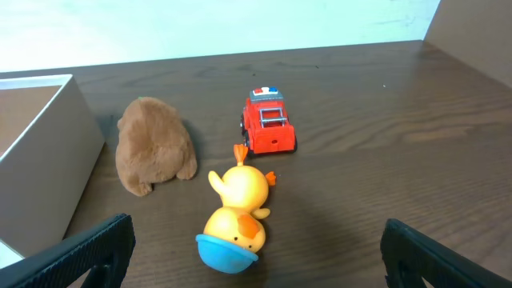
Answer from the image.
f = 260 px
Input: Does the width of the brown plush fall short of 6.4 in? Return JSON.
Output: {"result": true}
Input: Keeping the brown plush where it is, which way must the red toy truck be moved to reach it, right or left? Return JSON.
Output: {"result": "left"}
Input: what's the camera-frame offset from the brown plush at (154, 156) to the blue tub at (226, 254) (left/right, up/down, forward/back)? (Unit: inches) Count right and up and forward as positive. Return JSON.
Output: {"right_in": 3, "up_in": -3, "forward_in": -3}
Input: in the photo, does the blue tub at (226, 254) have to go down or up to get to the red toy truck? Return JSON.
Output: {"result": "up"}
